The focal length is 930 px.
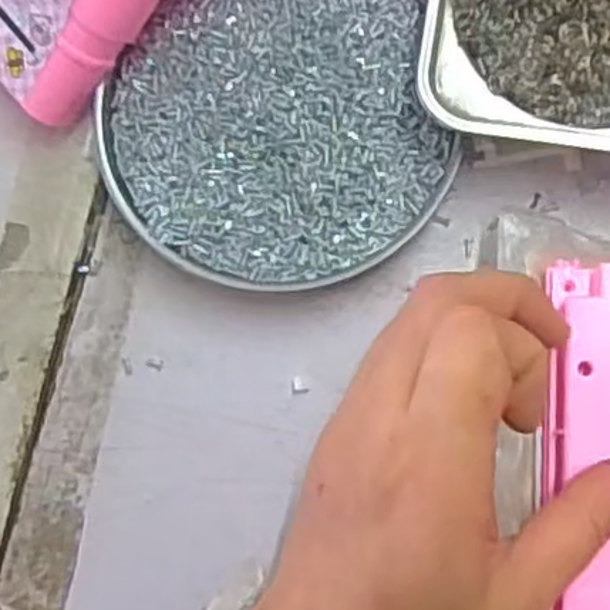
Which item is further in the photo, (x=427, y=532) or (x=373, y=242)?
(x=373, y=242)

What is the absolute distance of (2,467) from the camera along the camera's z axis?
35.8cm

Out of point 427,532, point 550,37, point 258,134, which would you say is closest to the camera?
point 427,532

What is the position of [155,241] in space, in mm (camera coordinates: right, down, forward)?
(-54, -23, 344)

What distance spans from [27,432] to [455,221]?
0.180m

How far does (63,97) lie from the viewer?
34.8 centimetres

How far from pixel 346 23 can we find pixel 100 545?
0.709 feet

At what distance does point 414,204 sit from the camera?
0.345 meters

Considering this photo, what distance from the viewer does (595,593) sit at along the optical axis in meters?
0.279

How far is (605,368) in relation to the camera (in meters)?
0.288

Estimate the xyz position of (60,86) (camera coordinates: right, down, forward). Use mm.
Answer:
(-88, -80, 345)

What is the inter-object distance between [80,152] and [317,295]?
0.354 feet

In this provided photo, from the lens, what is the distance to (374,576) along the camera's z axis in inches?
9.62

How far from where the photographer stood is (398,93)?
0.345 metres

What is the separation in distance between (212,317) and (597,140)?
0.515 feet

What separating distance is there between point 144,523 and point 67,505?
0.030 metres

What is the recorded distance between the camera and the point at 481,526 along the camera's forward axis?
0.800 feet

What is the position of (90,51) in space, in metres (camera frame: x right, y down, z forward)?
(-0.076, -0.090, 0.337)

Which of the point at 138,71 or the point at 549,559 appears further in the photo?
the point at 138,71

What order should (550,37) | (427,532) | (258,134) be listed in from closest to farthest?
(427,532), (550,37), (258,134)

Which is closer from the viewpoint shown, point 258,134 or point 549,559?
point 549,559

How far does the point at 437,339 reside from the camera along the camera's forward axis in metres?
0.252

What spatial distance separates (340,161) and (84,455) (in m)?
0.147
